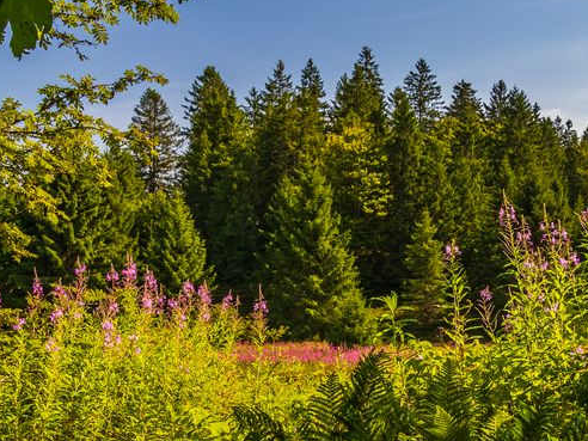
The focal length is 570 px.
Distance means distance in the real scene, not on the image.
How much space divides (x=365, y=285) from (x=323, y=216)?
1000 centimetres

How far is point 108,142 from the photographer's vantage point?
17.1 ft

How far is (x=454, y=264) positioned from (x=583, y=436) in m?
1.82

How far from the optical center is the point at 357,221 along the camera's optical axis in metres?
35.4

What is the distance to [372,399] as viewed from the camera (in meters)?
3.01

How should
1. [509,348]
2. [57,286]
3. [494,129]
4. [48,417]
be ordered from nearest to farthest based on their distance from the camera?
[509,348], [48,417], [57,286], [494,129]

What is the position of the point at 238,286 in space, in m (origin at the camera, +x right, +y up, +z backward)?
(-3.29, -4.22, -36.66)

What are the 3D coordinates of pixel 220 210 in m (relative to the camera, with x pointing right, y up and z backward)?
(-4.63, 0.51, -39.68)

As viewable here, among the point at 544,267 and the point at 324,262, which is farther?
the point at 324,262

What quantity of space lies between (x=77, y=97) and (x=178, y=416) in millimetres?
2710

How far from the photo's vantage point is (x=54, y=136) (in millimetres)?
5022

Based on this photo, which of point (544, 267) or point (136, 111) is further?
point (136, 111)

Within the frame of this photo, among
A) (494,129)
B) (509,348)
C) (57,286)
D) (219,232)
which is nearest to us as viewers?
(509,348)

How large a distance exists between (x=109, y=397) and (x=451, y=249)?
308 cm

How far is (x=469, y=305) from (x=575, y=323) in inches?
28.6

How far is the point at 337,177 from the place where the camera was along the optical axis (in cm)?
3689

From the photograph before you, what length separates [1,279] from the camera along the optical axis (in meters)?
28.5

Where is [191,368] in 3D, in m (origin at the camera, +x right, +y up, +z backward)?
(-0.86, -1.30, -5.05)

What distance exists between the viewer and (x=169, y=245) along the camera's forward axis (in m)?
30.5

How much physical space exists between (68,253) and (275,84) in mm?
24729

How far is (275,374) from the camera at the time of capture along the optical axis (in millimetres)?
7280

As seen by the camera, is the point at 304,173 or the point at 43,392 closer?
the point at 43,392

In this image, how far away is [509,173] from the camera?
35274 mm
